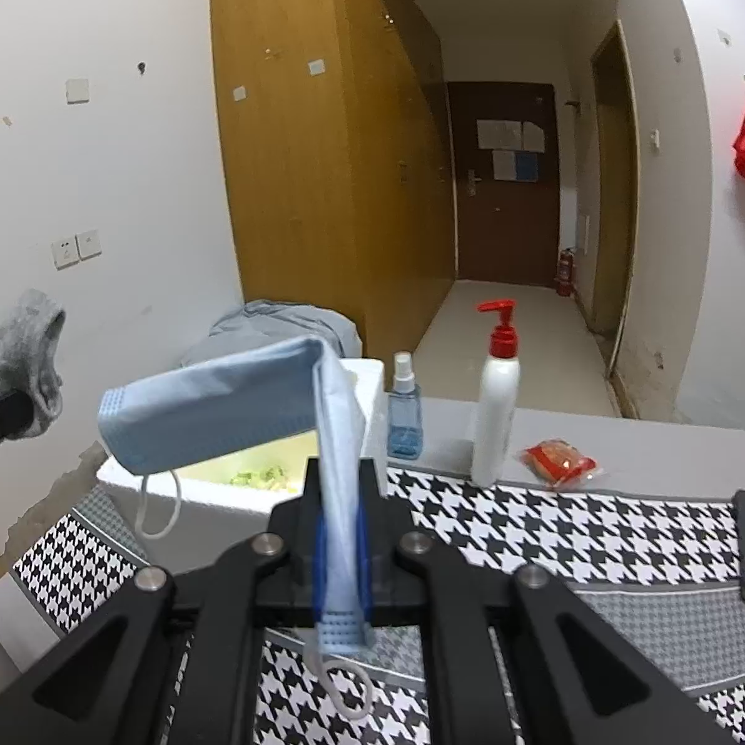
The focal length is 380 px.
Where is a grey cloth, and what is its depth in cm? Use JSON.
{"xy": [260, 324], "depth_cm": 152.9}
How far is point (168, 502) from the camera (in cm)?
19.8
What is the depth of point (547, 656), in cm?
4.4
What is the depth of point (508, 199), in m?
3.131
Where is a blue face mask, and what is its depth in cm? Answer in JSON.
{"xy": [211, 409], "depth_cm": 12.2}
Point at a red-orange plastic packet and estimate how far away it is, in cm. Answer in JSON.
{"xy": [558, 463], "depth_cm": 36.5}
